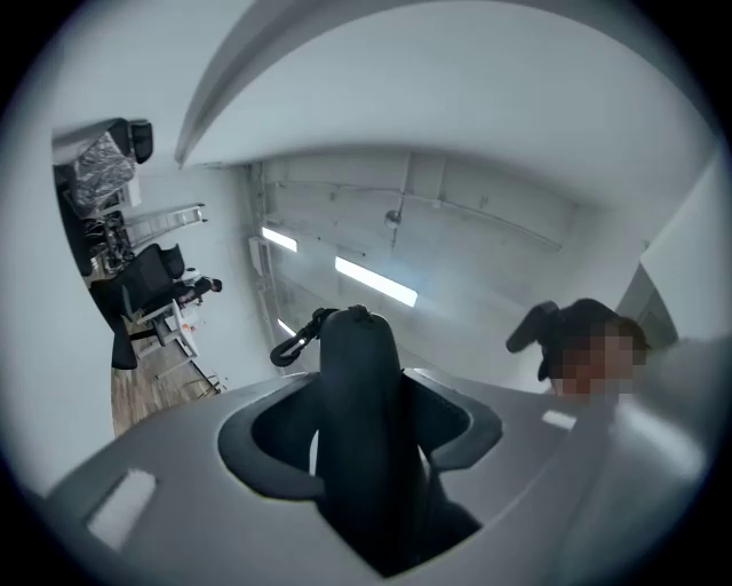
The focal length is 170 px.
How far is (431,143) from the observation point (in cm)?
109.3

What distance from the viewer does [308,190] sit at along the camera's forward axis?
111.64 inches

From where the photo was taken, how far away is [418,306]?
2491 millimetres

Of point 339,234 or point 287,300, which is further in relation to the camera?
point 287,300

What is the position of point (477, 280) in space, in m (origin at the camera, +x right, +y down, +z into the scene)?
(1.376, -0.099, 1.835)

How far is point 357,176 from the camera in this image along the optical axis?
2.03 meters

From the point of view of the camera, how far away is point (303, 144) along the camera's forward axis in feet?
5.23

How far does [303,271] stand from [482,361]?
3.92 metres

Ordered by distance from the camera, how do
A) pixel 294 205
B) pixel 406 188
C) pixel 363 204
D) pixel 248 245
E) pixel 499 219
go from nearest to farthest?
pixel 499 219 < pixel 406 188 < pixel 363 204 < pixel 294 205 < pixel 248 245

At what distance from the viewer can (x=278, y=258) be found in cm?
443.9

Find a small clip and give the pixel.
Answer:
(295, 339)

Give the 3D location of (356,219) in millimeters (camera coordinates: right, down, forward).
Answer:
(-87, -1073, 2531)

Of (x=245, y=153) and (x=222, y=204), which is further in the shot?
(x=222, y=204)

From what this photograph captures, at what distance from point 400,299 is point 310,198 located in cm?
242.8

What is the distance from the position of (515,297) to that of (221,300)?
248.04 inches

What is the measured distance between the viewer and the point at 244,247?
4.20 metres

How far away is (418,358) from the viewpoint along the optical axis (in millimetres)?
2871

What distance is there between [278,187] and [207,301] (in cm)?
354.6
